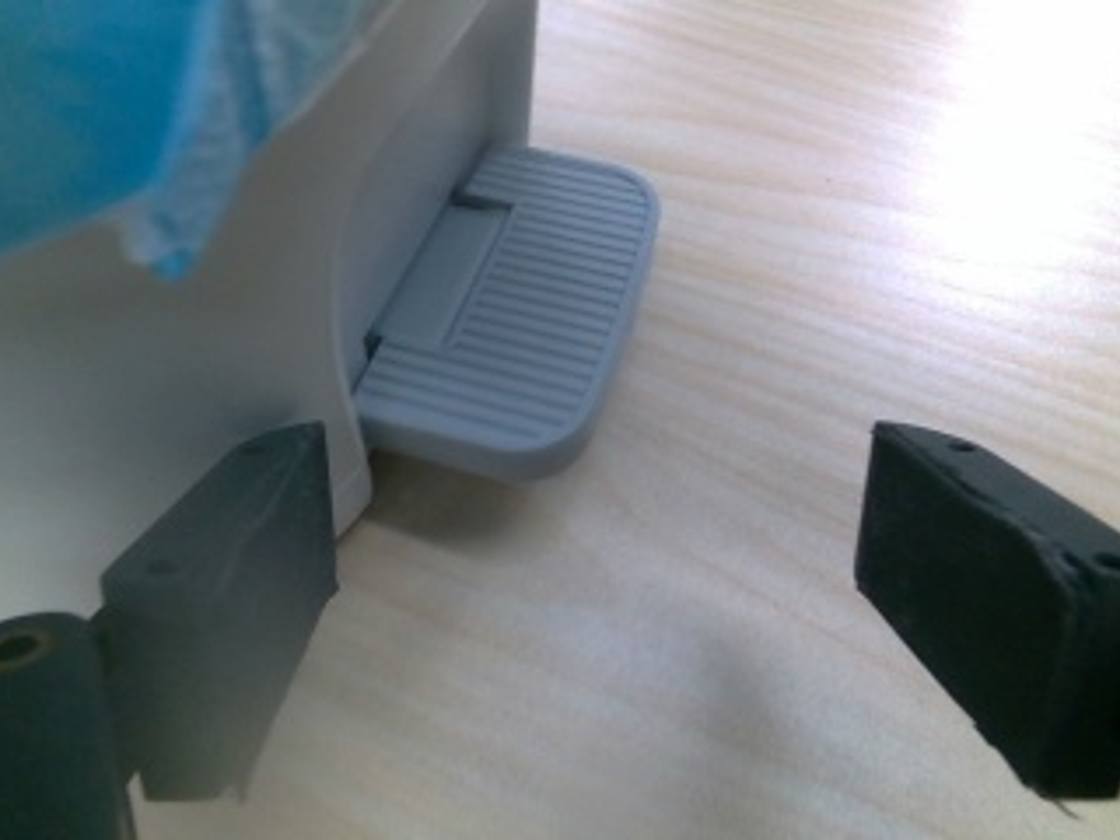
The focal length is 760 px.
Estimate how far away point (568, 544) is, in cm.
14.2
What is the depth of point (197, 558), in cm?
6.7
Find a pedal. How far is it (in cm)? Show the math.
Position in the image: (519, 316)
Edge pixels: (408, 276), (620, 347)
Span in pixels = √((620 − 408)² + (347 − 276)²) = 224 px
Physical span ≈ 4.0 cm
Distance = focal length × physical span / span in pixels = 760 × 4.0 / 224 = 13.6 cm
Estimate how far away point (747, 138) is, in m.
0.20
